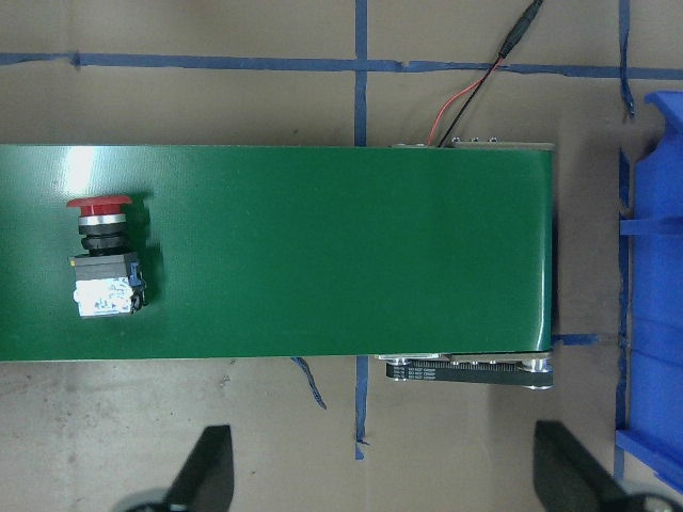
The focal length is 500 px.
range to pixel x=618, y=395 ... 0.445 m
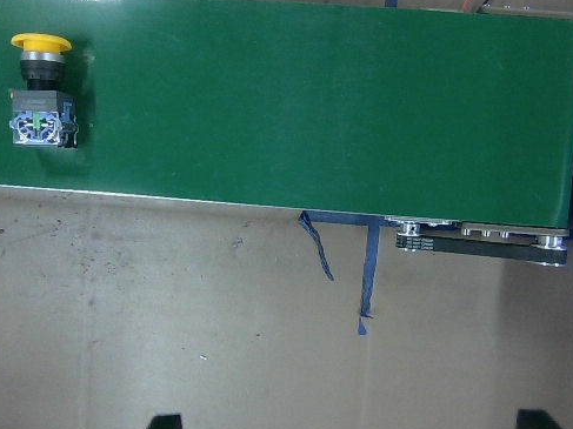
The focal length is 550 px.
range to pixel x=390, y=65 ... 0.393 m
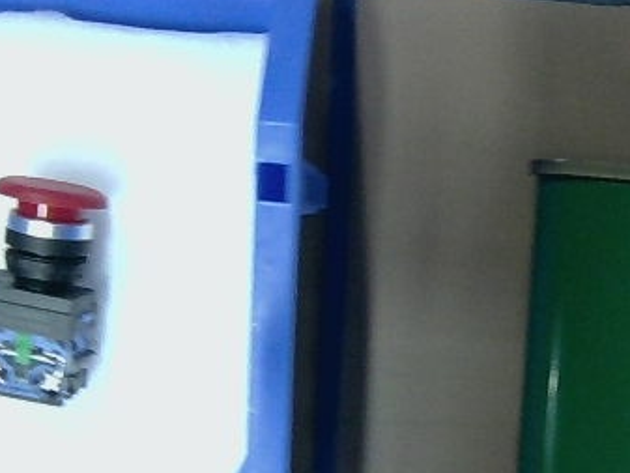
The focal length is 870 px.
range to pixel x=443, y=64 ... 0.365 m
